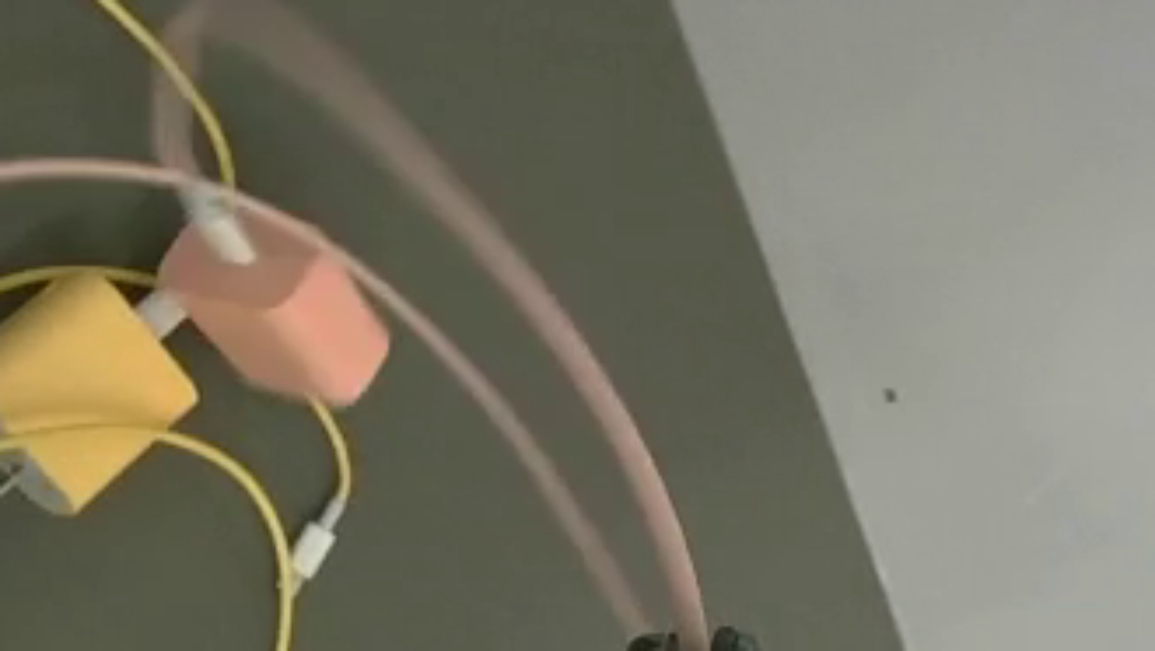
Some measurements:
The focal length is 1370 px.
Q1. If you average the pixel positions of the yellow plug near x=75, y=358 and the pink plug near x=285, y=316, is the result to the left or right of the yellow plug near x=75, y=358?
A1. Right

Q2. If the pink plug near x=285, y=316 were pushed directly away from the centre of the photo, which way would it move in the image, right or left?
A2. Left

